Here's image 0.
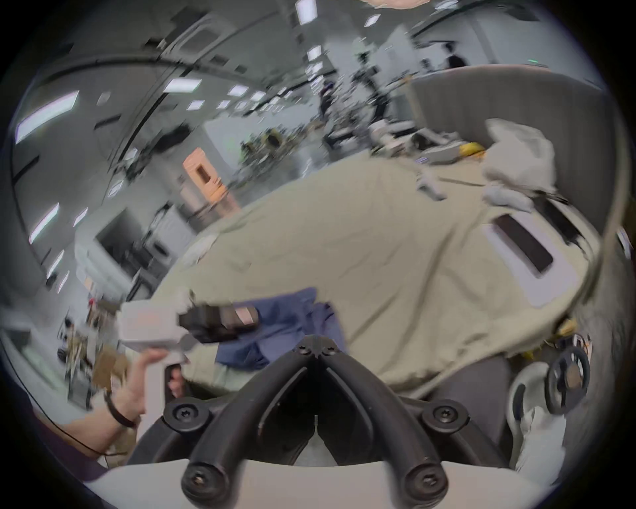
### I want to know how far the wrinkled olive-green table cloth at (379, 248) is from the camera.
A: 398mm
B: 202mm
A

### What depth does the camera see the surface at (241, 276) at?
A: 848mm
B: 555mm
B

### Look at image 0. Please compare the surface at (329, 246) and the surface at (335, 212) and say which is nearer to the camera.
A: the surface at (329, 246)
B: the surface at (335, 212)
A

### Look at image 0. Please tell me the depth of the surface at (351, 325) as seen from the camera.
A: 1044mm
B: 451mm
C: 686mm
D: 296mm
D

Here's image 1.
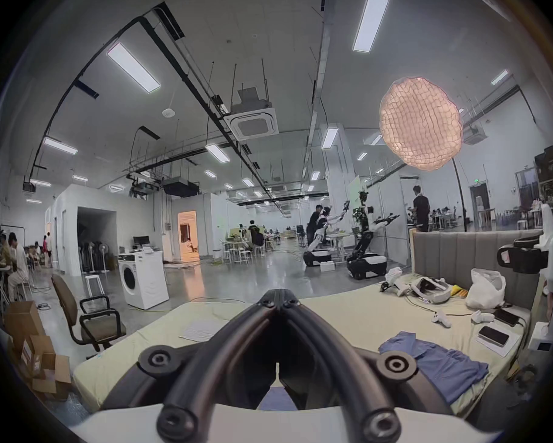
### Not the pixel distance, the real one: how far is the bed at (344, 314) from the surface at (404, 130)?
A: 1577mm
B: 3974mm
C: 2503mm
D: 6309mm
A

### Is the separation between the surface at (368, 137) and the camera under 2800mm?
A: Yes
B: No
B

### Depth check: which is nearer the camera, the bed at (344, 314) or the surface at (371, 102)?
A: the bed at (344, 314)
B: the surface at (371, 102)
A

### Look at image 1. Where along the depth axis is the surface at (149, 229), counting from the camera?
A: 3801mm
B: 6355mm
B

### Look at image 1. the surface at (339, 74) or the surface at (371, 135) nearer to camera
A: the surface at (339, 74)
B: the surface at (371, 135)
A

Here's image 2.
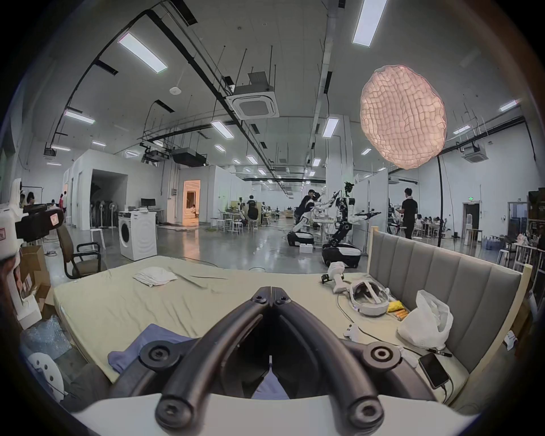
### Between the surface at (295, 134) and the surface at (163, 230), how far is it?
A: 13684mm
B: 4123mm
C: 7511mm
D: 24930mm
C

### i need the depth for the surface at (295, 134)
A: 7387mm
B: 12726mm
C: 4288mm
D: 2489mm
A

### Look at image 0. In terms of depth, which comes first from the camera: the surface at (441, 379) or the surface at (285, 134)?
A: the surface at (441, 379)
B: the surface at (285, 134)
A

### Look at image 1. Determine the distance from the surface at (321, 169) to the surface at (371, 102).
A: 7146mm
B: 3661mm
B

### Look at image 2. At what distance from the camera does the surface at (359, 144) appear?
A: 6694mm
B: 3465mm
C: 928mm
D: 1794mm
A

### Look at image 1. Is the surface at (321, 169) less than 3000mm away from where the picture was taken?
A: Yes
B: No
B

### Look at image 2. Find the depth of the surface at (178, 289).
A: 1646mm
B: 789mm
B

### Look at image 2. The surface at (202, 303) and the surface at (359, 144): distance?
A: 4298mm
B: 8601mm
B

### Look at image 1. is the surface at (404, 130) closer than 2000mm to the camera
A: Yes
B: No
A

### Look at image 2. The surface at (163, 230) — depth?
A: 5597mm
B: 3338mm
A

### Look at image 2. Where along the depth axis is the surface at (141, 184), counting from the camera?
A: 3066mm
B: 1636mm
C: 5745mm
C

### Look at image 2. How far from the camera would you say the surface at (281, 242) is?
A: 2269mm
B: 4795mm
B

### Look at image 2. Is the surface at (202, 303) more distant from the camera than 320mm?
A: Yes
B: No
A

